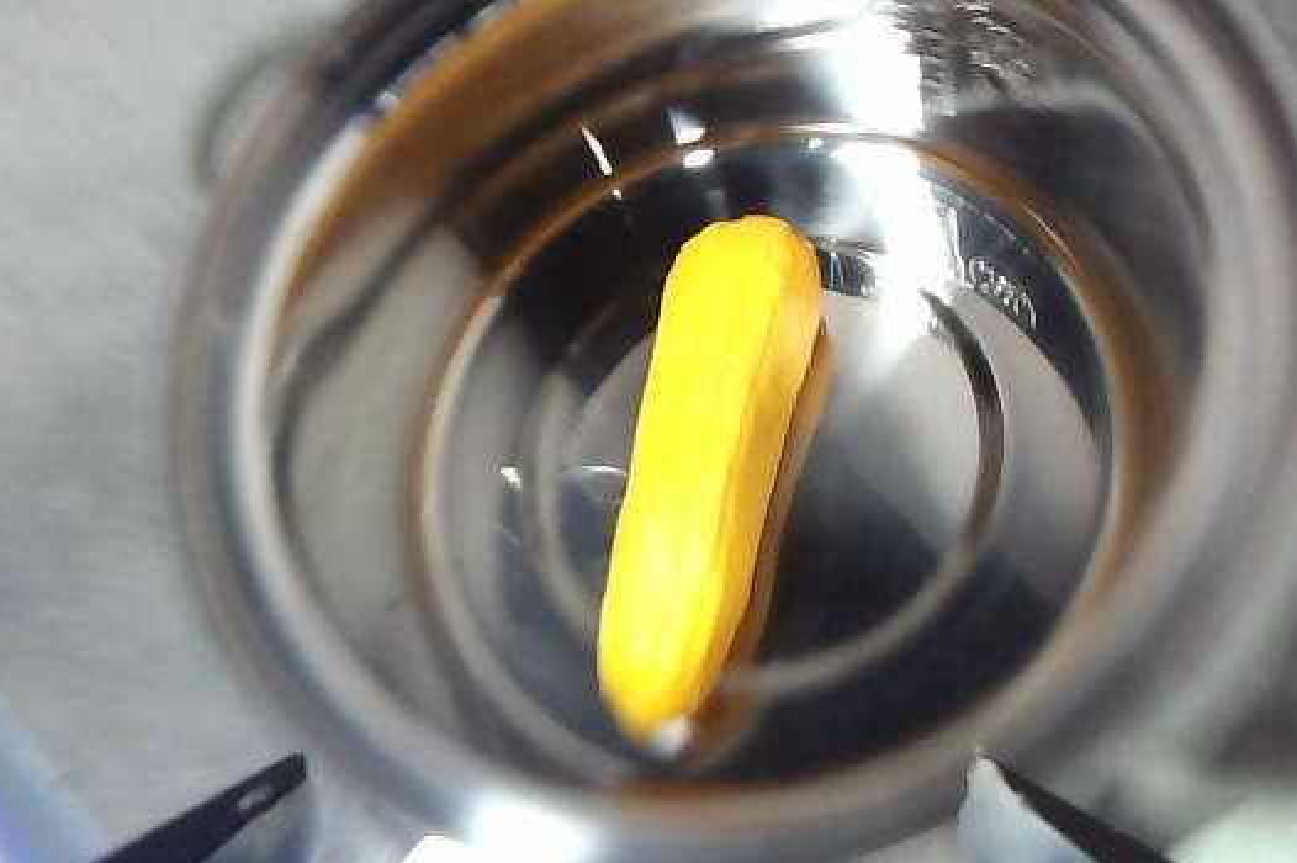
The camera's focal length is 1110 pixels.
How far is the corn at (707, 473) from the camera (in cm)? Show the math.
True size ≈ 13.4 cm
Edge pixels: (654, 737), (760, 216)
Size in the image = sqrt((760 - 654)^2 + (737 - 216)^2) = 532 px
Depth = focal length * true size / size in the image = 1110 * 13.4 / 532 = 28.0 cm
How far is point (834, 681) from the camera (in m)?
0.308
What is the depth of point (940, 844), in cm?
18.2
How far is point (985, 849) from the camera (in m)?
0.101
